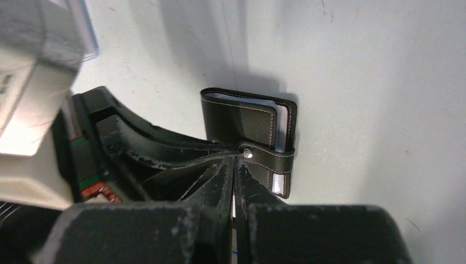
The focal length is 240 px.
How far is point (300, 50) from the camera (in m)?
0.155
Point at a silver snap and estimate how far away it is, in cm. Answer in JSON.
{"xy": [247, 151], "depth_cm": 20.1}
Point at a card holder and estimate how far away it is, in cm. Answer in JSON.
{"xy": [249, 119], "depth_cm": 18.9}
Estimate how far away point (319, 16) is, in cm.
13.9
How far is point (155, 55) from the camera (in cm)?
22.0
